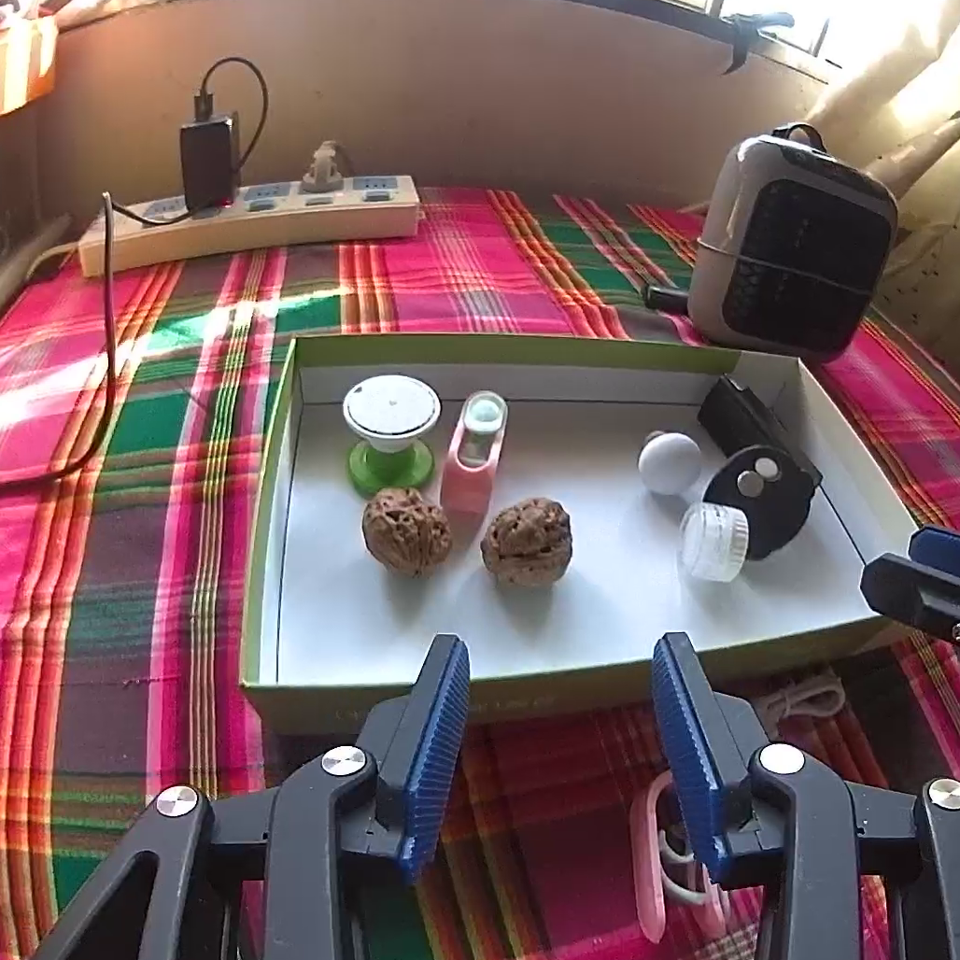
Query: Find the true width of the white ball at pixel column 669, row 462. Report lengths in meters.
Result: 0.026 m
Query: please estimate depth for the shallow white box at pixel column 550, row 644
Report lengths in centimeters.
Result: 18.0 cm
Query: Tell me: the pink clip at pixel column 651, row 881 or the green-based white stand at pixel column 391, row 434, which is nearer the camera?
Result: the pink clip
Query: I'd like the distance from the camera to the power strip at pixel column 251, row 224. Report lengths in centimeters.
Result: 31.2 cm
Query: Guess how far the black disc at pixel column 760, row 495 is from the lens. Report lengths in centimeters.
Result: 21.5 cm
